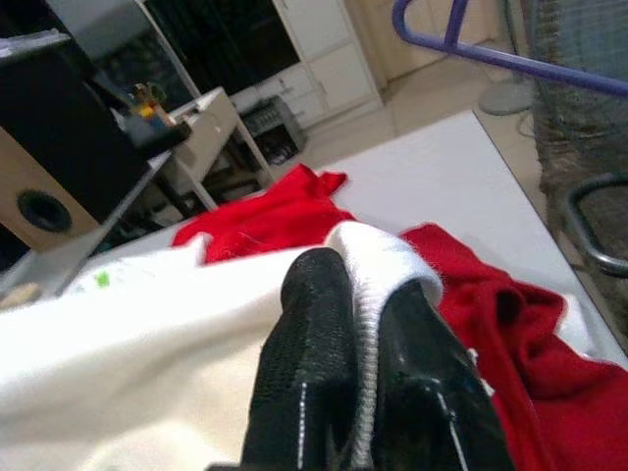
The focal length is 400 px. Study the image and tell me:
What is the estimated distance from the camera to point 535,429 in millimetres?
158

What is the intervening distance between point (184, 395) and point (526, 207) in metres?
0.317

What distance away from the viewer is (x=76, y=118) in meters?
0.872

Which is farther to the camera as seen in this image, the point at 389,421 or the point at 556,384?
the point at 556,384

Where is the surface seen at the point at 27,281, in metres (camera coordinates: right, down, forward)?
(-0.595, 0.082, 0.816)

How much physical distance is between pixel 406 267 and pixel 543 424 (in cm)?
13.7

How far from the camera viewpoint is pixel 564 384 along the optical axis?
0.167 meters

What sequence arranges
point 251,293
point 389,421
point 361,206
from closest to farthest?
point 389,421, point 251,293, point 361,206

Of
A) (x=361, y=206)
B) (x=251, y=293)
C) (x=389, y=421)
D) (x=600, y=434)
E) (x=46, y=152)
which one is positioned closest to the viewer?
(x=389, y=421)

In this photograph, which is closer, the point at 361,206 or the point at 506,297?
the point at 506,297

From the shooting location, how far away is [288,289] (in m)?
0.076

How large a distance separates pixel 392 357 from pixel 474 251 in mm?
295

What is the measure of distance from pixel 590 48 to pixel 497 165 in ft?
0.777

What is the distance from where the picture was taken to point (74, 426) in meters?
0.125

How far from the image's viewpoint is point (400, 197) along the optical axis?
433 millimetres

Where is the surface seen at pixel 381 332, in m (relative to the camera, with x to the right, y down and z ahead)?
(0.011, 0.015, 0.066)

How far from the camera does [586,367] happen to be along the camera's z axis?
0.548ft

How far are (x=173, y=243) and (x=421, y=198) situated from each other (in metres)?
0.304

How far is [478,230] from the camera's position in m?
0.345

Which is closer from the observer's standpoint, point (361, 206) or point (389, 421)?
point (389, 421)

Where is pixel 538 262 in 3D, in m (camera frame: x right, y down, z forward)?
(0.164, 0.016, 0.293)

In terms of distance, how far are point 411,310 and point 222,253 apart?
25.2 cm

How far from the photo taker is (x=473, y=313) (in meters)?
0.193
